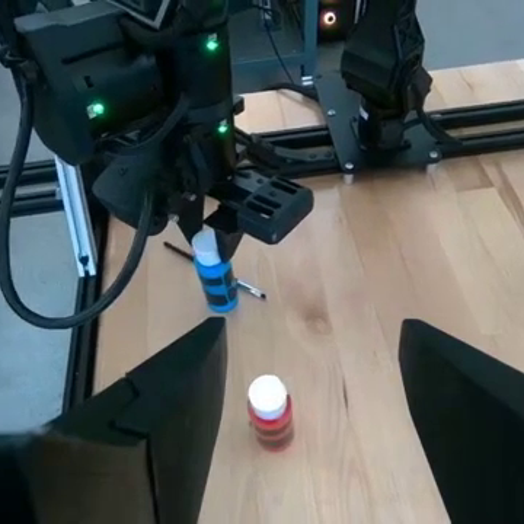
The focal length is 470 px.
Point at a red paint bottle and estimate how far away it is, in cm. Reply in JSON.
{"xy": [268, 398], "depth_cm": 33.3}
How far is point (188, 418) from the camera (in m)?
0.074
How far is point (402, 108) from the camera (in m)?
0.536
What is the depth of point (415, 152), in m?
0.586
